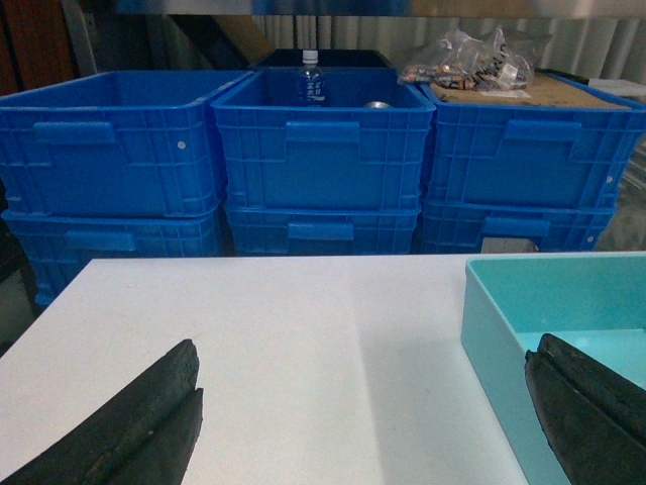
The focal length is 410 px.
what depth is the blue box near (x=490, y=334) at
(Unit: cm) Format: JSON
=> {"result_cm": 36.6}
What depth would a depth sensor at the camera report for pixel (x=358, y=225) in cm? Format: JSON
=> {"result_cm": 64.8}
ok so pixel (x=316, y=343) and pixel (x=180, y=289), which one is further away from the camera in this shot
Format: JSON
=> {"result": "pixel (x=180, y=289)"}
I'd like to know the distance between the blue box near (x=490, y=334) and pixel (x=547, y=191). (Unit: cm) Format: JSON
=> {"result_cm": 39.3}
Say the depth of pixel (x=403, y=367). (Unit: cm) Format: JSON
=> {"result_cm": 42.5}
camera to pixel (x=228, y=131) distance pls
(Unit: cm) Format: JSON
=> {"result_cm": 57.8}
